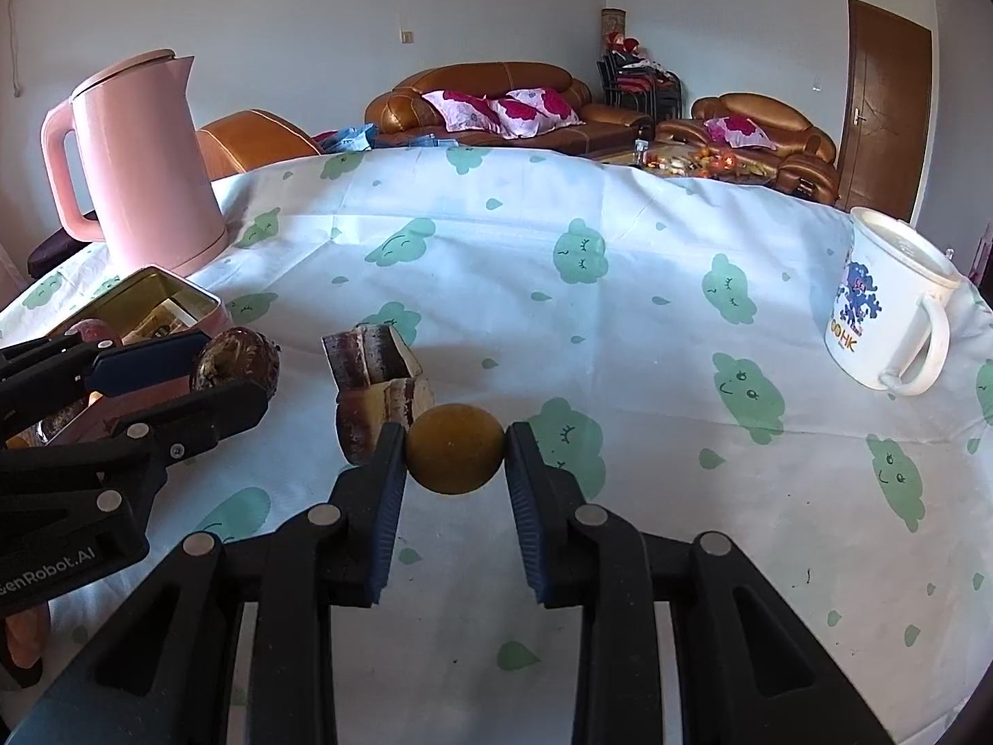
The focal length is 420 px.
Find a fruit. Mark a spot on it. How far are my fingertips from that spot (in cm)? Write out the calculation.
Where the fingertips would meet: at (456, 442), depth ≈ 12.9 cm
Fruit: at (456, 449), depth ≈ 10.7 cm
Forward = object depth − fingertip depth = 10.7 − 12.9 = -2.2 cm
Right of the fingertips ≈ 0.0 cm
Down from the fingertips ≈ -0.4 cm
Straight-line distance = √(forward² + right² + down²) = √((-2.2)² + 0.0² + (-0.4)²) = 2.2 cm
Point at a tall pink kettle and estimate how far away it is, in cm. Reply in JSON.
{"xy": [139, 162], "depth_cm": 28.6}
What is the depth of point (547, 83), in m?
2.909
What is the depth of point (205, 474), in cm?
17.3
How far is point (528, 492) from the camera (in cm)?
8.8
